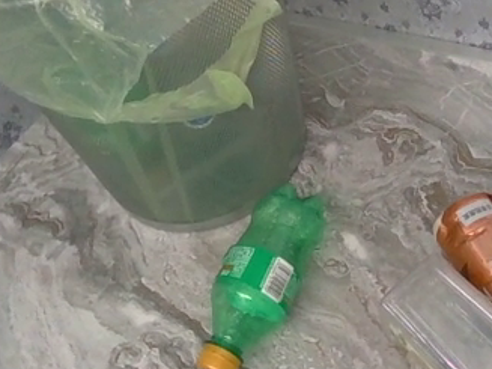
Suppose the green bottle at (258, 282) is pushed on its left side, camera view. Does it slide toward the orange-brown bottle at (488, 247)? Answer: yes
If I drag the green bottle at (258, 282) straight toward the orange-brown bottle at (488, 247), which way does it move in the image, right or left? Answer: right
